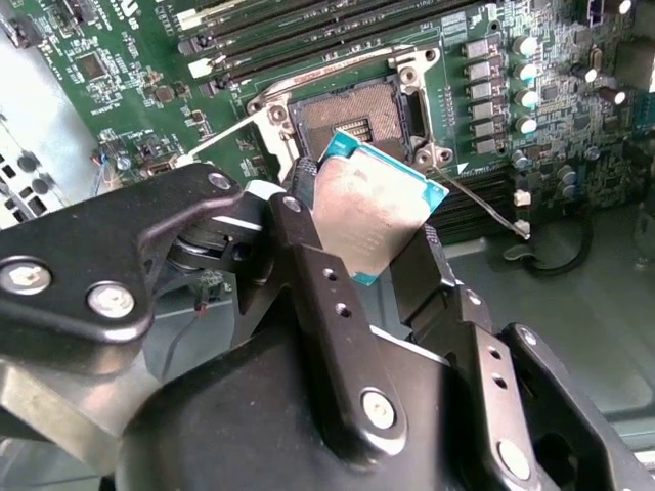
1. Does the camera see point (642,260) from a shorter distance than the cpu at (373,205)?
no
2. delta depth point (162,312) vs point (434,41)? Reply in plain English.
It's 4 inches farther away.
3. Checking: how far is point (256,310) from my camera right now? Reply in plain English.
Depth: 4 inches.
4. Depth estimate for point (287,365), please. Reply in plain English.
Its depth is about 3 inches.
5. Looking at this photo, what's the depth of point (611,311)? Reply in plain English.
8 inches or so.
